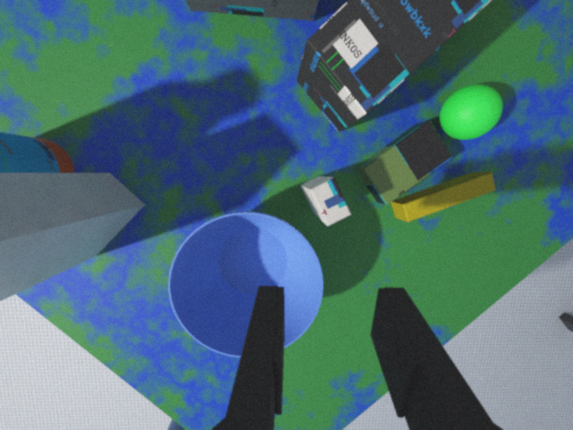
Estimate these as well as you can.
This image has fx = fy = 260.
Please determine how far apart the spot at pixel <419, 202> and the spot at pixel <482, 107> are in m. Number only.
0.077
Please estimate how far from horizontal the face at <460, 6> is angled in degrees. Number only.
0
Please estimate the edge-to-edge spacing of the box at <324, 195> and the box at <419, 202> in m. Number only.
0.053
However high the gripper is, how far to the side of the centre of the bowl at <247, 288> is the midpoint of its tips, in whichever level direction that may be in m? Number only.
0.047
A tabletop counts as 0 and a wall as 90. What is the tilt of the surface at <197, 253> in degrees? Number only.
65
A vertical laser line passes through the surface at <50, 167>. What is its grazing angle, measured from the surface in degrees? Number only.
0
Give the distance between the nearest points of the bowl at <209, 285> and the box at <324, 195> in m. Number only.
0.017
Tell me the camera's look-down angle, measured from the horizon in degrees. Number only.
80
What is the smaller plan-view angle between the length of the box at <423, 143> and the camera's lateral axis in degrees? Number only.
36
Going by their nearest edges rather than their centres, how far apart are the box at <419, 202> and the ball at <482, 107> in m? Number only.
0.030
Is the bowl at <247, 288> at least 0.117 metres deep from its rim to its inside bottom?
No
